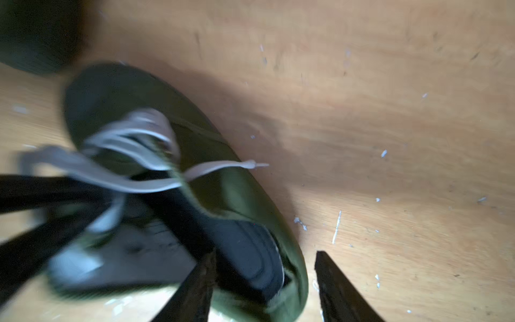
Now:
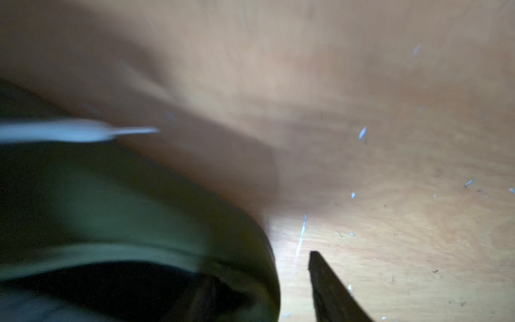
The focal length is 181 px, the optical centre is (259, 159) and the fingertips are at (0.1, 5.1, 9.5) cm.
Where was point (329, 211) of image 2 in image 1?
[359, 210]
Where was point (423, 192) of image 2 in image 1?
[439, 203]
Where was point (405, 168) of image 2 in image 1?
[421, 182]
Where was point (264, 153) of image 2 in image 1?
[310, 163]
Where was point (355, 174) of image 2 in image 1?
[379, 183]
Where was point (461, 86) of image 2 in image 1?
[466, 121]
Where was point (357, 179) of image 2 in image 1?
[381, 188]
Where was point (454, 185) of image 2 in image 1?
[467, 199]
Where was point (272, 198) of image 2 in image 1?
[315, 196]
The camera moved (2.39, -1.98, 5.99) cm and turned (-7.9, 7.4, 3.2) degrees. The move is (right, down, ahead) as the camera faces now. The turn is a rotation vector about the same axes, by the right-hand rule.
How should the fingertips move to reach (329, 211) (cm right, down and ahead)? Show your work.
In image 1: (359, 210)
Lens distortion: small
Without the rotation = (359, 210) rotated by (7.9, -7.4, -3.2) degrees = (330, 177)
Shift in y = 177 - 211 = -34 px
Pixels from centre = 177 - 159 = 18 px
Depth = (focal length * move down - pixels from centre * move ahead) / shift = (181 * (-1.98) - 18 * 5.99) / (-34) = (-358.38 - 107.82) / (-34) = -466.2 / (-34) = 13.7 cm
Right of the camera ~ 5.4 cm
Down from the camera ~ 3.6 cm
Offset = (right, down, depth) - fingertips = (5.4, 3.6, 13.7) - (0.1, 5.1, 9.5) = (5.3, -1.5, 4.2) cm
Is that point where the fingertips would close? no
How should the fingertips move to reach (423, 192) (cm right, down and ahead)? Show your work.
In image 1: (439, 203)
Lens distortion: small
Without the rotation = (439, 203) rotated by (7.9, -7.4, -3.2) degrees = (396, 166)
Shift in x = 396 - 423 = -27 px
Pixels from centre = 396 - 259 = 137 px
Depth = (focal length * move right - pixels from centre * move ahead) / shift = (181 * 2.39 - 137 * 5.99) / (-27) = (432.59 - 820.63) / (-27) = -388.04 / (-27) = 14.4 cm
Right of the camera ~ 13.2 cm
Down from the camera ~ 2.5 cm
Offset = (right, down, depth) - fingertips = (13.2, 2.5, 14.4) - (0.1, 5.1, 9.5) = (13.1, -2.6, 4.9) cm
Is that point where the fingertips would close? no
